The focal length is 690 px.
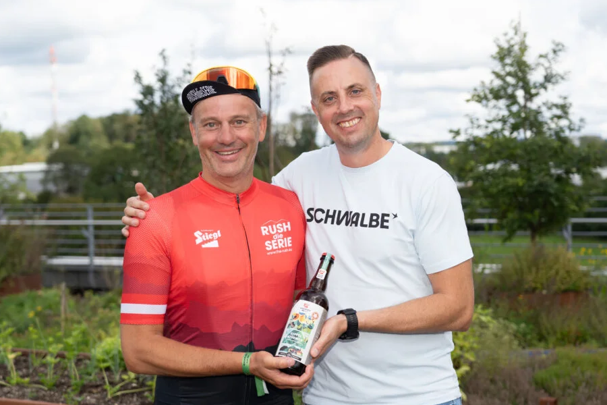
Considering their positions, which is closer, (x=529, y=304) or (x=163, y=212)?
(x=163, y=212)

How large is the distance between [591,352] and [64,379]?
5.55 m

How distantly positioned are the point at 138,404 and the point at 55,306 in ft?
20.0

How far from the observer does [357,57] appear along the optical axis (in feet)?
9.85

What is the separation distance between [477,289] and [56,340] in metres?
5.51

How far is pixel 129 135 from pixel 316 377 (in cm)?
2676

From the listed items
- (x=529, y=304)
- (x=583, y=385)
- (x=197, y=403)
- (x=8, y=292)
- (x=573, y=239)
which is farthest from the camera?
(x=573, y=239)

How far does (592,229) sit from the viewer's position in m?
22.8

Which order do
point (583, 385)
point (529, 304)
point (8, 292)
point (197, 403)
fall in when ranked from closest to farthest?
1. point (197, 403)
2. point (583, 385)
3. point (529, 304)
4. point (8, 292)

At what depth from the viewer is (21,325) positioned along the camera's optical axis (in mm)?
9321

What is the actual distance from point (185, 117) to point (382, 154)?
22.2 feet

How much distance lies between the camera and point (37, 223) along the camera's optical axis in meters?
15.7

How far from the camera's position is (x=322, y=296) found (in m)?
2.76

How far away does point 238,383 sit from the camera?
2.74 meters

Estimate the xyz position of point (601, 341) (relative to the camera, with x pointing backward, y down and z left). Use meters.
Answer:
(-8.76, 1.76, -3.78)

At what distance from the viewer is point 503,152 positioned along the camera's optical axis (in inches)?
447

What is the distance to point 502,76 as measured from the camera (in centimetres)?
1174

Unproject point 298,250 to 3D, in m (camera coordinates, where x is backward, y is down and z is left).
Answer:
(-2.95, 0.20, 0.02)

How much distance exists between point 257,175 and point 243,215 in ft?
26.4

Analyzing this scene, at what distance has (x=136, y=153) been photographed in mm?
9569

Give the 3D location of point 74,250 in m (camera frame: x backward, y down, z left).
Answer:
(-18.41, 1.25, 6.04)

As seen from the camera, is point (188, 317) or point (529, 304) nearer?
point (188, 317)

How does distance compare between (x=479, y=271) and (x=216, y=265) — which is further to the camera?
(x=479, y=271)
